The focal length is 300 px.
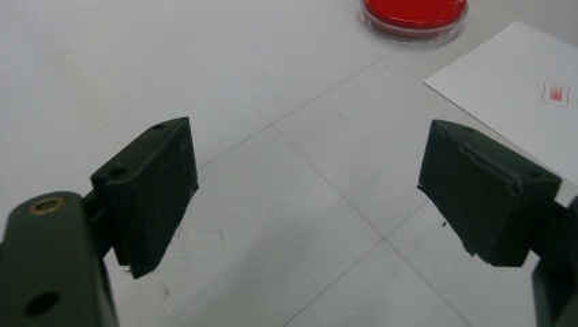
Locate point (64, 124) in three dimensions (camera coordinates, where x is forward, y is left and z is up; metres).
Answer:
(0.190, 0.145, 0.025)

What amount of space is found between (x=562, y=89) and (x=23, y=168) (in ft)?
1.095

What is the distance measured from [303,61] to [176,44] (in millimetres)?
103

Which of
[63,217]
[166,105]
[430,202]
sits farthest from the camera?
[166,105]

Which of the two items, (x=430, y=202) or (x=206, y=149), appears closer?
(x=430, y=202)

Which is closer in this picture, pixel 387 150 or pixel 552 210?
pixel 552 210

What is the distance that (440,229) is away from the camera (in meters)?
0.142

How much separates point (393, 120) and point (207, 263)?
132mm

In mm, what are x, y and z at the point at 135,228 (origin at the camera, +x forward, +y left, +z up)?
(69, 36, -15)

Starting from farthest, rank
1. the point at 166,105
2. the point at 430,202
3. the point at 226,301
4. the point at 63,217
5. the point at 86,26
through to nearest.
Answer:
the point at 86,26 > the point at 166,105 > the point at 430,202 > the point at 226,301 > the point at 63,217

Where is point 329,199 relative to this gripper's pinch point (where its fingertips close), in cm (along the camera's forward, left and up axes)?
(4.6, -1.6, -2.3)

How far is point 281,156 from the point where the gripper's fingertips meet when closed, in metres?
0.063

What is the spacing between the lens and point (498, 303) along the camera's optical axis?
0.123m

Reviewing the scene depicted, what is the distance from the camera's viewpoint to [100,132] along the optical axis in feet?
0.606

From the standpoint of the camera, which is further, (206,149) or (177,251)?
(206,149)

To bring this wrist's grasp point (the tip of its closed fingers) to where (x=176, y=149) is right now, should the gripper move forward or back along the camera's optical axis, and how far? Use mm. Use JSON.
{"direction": "back", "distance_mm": 22}

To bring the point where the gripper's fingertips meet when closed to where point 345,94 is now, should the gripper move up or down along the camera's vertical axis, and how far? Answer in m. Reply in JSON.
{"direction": "up", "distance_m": 0.041}

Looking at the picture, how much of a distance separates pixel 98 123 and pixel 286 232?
143 mm

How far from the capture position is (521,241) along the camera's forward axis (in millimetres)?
72

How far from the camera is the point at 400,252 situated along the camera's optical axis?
0.137 m

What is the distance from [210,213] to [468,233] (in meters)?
0.114

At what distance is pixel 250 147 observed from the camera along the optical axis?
17.4 cm

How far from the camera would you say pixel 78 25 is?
253 millimetres

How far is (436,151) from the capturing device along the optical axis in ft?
0.314

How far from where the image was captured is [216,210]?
0.152 metres

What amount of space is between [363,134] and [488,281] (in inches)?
3.71

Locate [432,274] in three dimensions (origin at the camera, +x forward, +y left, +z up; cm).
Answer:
(13.1, -6.4, -4.9)
